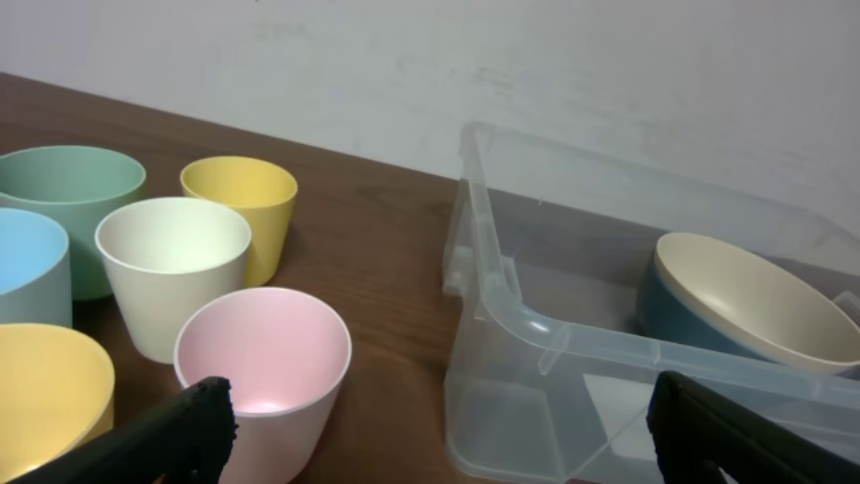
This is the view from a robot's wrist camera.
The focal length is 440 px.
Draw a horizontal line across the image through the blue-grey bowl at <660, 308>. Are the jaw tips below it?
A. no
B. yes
B
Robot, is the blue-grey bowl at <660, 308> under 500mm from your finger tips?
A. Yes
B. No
A
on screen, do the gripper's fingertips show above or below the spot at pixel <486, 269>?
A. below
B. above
A
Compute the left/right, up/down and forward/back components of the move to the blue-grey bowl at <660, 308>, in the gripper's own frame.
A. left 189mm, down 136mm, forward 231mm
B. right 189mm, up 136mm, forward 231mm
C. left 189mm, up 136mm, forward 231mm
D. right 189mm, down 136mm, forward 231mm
D
